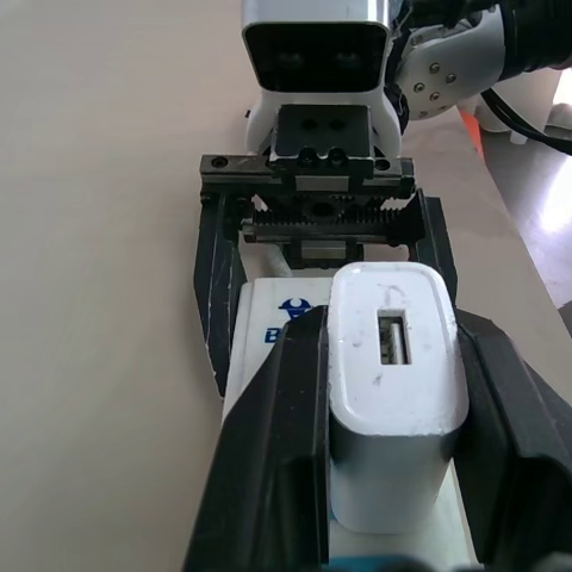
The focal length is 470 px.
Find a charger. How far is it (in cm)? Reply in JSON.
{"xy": [391, 387], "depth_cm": 7.5}
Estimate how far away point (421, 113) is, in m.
0.27
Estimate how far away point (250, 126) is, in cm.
19.5
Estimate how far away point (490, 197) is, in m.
0.25
